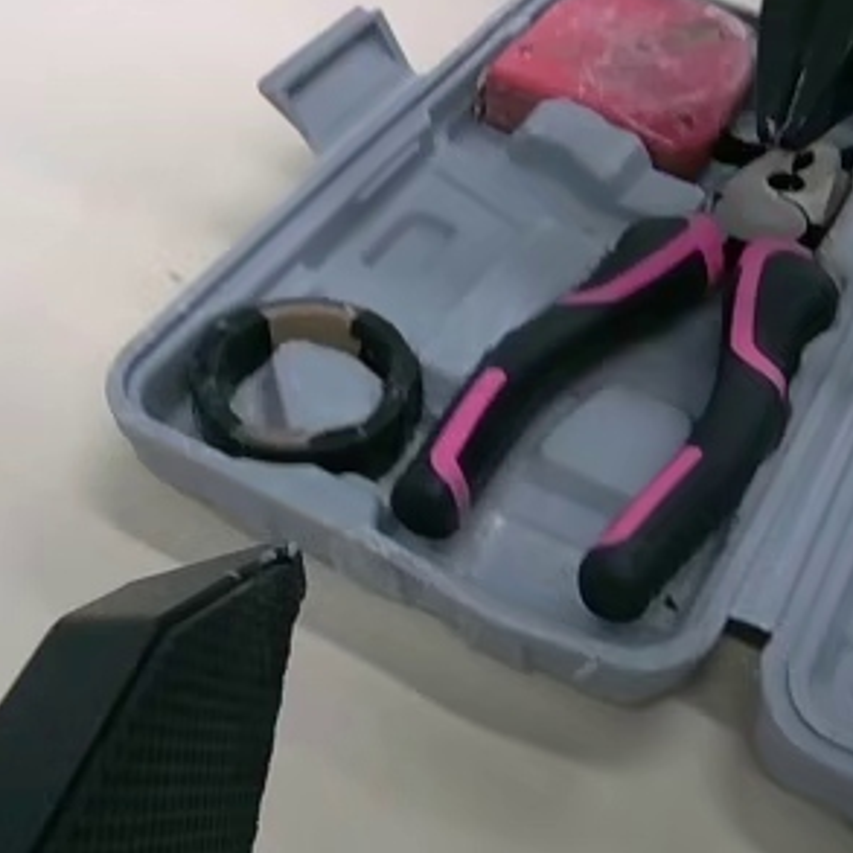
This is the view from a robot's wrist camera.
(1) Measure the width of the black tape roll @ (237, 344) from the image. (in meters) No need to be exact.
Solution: 0.04
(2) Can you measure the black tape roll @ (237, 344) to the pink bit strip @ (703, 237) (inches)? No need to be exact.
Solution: 4
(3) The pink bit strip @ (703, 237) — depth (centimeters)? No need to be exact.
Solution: 25
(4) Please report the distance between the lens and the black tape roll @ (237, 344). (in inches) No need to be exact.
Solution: 9
